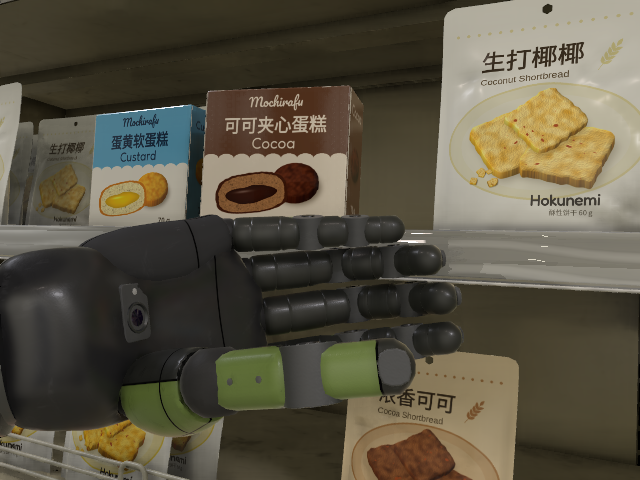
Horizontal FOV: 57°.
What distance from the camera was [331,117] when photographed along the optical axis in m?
0.39

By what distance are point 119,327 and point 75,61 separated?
0.68 meters

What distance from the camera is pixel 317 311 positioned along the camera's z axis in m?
0.26

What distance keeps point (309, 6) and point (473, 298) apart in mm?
376

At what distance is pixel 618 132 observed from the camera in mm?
316

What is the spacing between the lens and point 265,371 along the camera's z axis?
0.17 m

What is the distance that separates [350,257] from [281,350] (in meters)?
0.10

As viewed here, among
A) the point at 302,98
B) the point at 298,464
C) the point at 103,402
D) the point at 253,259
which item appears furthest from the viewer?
the point at 298,464

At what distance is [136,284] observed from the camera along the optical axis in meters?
0.21

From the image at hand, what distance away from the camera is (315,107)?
39.0 cm

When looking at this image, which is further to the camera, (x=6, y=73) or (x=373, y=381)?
(x=6, y=73)

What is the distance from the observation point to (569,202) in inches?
12.57

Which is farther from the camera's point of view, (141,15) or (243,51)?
(243,51)

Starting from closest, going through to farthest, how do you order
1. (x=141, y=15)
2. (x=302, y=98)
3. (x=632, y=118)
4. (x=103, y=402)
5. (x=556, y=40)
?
(x=103, y=402) → (x=632, y=118) → (x=556, y=40) → (x=302, y=98) → (x=141, y=15)

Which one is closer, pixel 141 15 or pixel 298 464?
pixel 298 464

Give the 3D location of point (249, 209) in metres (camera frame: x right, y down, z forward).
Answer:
(-0.048, -0.021, 0.398)

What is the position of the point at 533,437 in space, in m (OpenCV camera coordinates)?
(0.239, 0.221, 0.657)

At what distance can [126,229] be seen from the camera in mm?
221

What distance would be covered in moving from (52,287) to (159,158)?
28.4cm

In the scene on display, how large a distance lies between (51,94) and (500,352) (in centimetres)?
78.1

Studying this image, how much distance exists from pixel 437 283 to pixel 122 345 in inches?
5.02

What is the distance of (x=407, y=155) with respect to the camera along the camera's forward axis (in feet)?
2.45

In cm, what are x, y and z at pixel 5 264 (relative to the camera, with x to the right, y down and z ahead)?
(-10.5, 0.8, 19.5)
